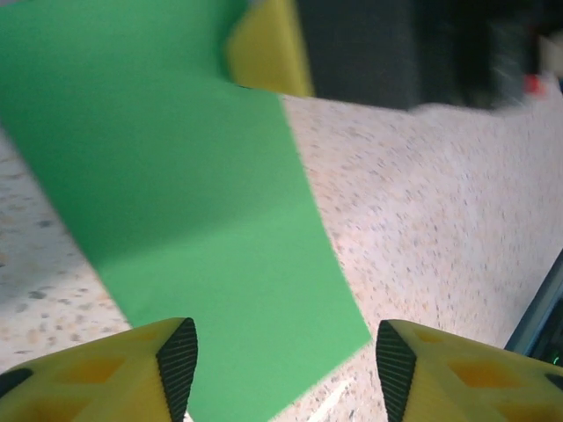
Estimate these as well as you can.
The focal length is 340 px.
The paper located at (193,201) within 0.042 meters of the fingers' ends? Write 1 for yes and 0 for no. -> 0
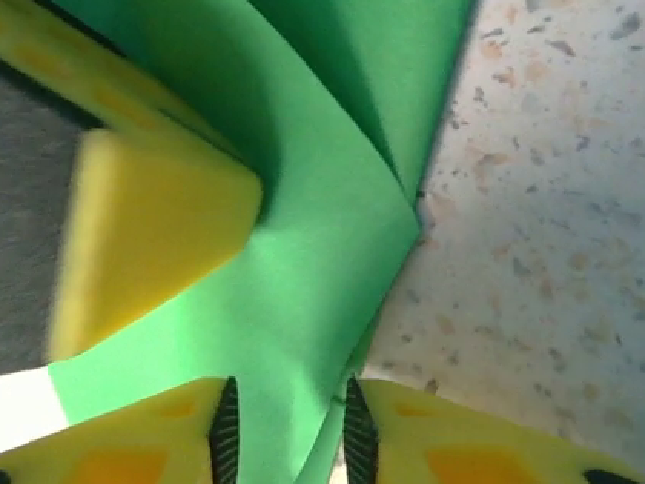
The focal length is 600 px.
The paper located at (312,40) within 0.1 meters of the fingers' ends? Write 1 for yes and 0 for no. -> 1
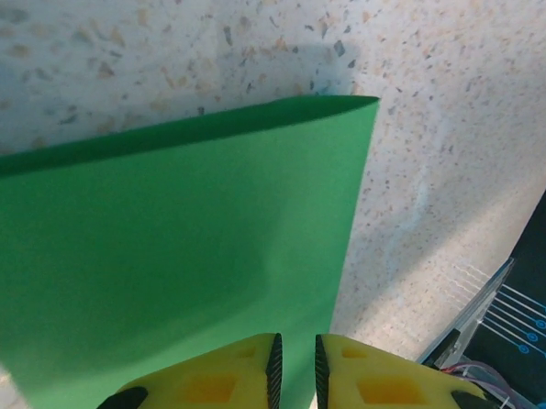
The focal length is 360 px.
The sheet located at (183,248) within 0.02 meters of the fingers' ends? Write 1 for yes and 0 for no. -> 0
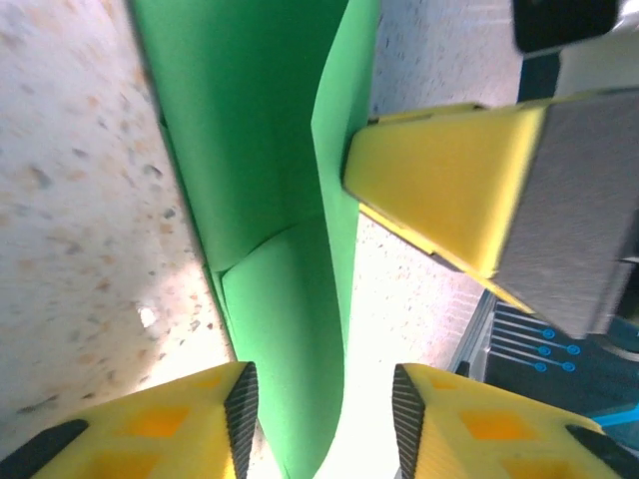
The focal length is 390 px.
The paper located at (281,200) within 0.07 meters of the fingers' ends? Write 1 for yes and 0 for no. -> 1
